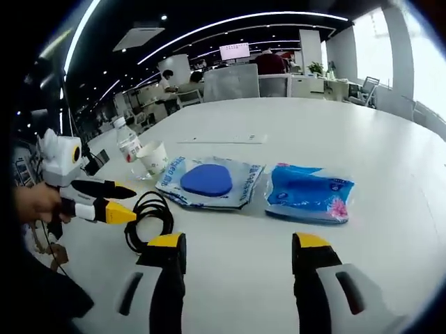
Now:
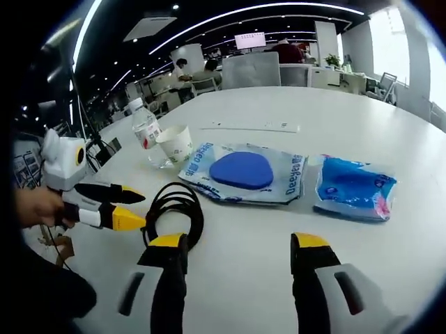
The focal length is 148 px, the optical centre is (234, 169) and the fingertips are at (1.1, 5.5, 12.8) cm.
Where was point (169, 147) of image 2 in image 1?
[148, 161]
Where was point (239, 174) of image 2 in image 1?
[204, 184]
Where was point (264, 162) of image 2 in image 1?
[225, 172]
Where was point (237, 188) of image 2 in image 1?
[201, 196]
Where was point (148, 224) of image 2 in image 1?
[130, 228]
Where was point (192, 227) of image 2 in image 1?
[164, 230]
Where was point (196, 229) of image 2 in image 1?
[167, 231]
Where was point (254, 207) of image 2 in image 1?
[214, 211]
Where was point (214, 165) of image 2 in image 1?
[185, 177]
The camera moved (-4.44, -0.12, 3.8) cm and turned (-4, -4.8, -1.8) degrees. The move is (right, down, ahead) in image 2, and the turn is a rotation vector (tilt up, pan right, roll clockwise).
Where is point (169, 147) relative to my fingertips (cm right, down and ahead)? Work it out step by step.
In image 1: (148, 161)
Lens distortion: too large to triangulate
Estimated depth ≈ 26.4 cm
Right of the camera ≈ -12.7 cm
Down from the camera ≈ -4.3 cm
Offset = (right, down, depth) - fingertips = (-12.7, -4.3, 26.4) - (1.1, 5.5, 12.8) = (-13.8, -9.8, 13.6) cm
If I closed now, would that point be between the fingertips? no
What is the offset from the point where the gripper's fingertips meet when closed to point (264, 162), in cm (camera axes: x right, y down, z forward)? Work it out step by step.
In image 1: (225, 172)
Lens distortion: small
With the camera's turn undone = (225, 172) rotated by (4, 4.8, 1.8) degrees = (237, 162)
Parallax in x = 237 - 264 = -27 px
Pixels from centre = 237 - 234 = 3 px
Depth = (focal length · move right - pixels from centre · move ahead) / parallax = (148 · (-4.44) - 3 · 3.8) / (-27) = (-657.12 - 11.4) / (-27) = -668.52 / (-27) = 24.8 cm
Right of the camera = (x - centre x) · depth / focal length = (264 - 234) · 24.8 / 148 = 5.0 cm
Down from the camera = (y - centre y) · depth / focal length = (162 - 169) · 24.8 / 148 = -1.2 cm
Offset = (right, down, depth) - fingertips = (5.0, -1.2, 24.8) - (1.1, 5.5, 12.8) = (3.9, -6.7, 12.0) cm
If I closed now, would that point be between the fingertips? no
